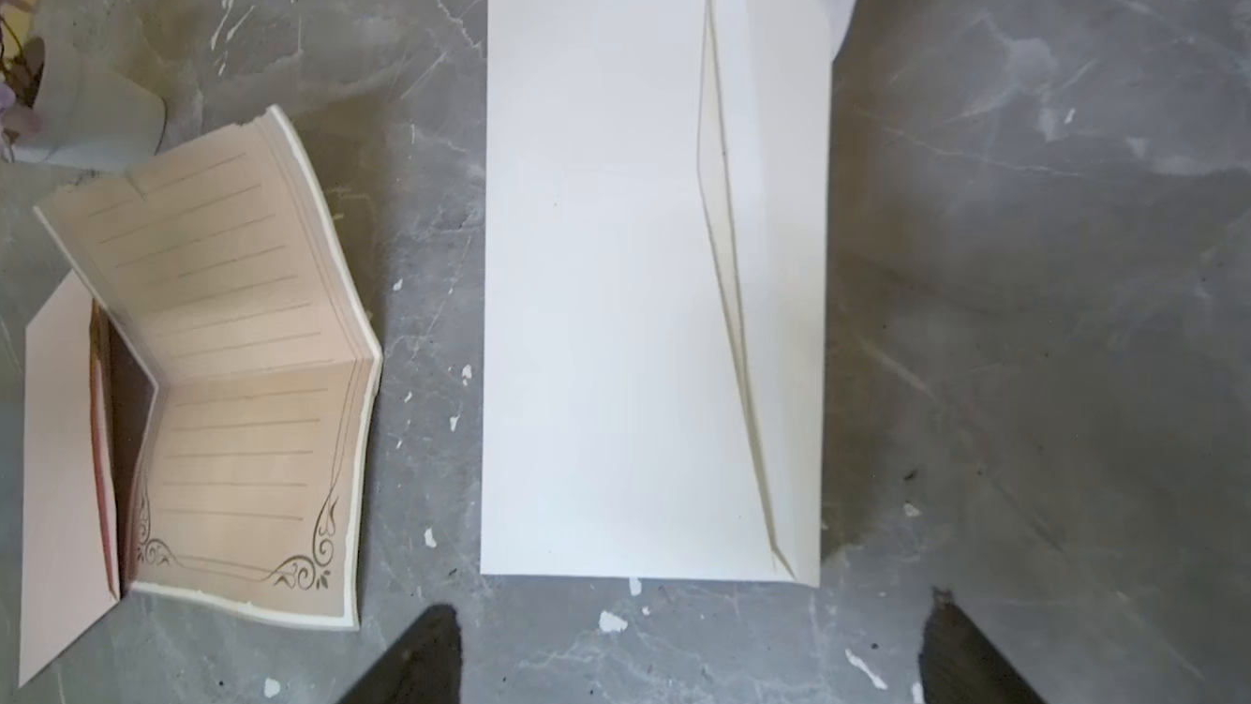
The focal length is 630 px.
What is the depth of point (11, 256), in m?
0.481
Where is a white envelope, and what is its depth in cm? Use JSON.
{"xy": [661, 35], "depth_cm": 21.9}
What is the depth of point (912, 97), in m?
0.174
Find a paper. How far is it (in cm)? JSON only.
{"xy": [199, 246], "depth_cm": 27.8}
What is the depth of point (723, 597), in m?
0.172
